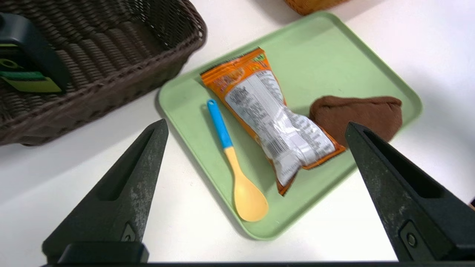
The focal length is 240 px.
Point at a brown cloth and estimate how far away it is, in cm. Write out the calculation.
Position in the image: (375, 111)
Edges: (313, 121), (401, 122)
Size in pixels = sqrt((401 - 313)**2 + (122 - 121)**2) = 88 px
Physical size ~ 12.3 cm
Distance = focal length * physical size / size in pixels = 240 * 12.3 / 88 = 33.5 cm
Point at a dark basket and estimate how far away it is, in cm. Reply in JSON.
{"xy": [124, 42], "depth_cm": 37.9}
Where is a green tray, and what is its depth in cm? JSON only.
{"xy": [324, 63], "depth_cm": 43.0}
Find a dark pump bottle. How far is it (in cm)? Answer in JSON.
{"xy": [33, 69], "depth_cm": 27.5}
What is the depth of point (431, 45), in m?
0.49
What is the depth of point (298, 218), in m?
0.32
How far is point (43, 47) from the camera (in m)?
0.27
